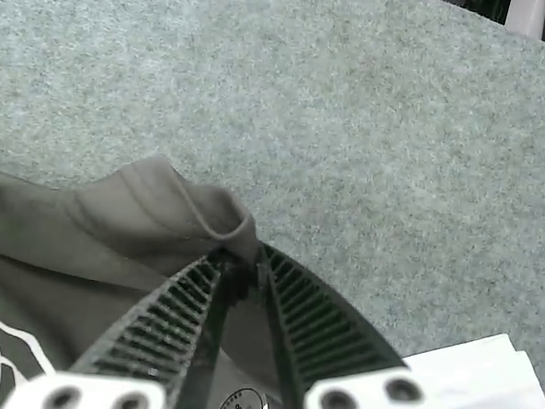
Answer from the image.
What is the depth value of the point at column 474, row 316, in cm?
24.0 cm.

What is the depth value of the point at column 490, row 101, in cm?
26.4 cm.

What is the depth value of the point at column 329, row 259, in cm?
24.0 cm.

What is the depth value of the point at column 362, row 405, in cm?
7.4 cm.

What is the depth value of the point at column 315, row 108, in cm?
25.6 cm.

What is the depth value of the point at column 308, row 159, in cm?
25.0 cm.

